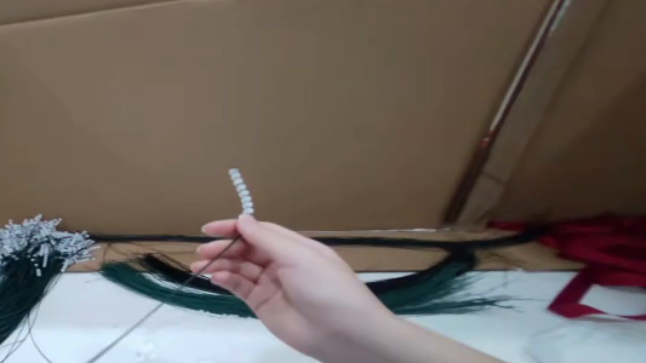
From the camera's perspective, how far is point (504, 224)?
2.684 feet

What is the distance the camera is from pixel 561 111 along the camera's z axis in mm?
758

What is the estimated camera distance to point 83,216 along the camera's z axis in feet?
2.073

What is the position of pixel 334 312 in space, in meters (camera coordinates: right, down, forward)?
(0.012, 0.083, 0.207)

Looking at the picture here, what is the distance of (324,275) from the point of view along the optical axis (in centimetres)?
22.2

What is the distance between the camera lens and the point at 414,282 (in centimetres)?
56.7

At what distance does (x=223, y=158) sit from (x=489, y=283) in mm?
465

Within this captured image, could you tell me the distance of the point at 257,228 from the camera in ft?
0.841

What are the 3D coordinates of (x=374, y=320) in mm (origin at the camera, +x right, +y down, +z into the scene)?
(29, 87, 208)

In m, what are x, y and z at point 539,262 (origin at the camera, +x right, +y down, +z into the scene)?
(0.267, 0.155, 0.698)

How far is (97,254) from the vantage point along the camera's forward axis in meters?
0.561

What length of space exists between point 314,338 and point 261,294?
0.191 feet

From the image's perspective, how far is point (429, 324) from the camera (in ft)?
1.663

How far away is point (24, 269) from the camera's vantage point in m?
0.436
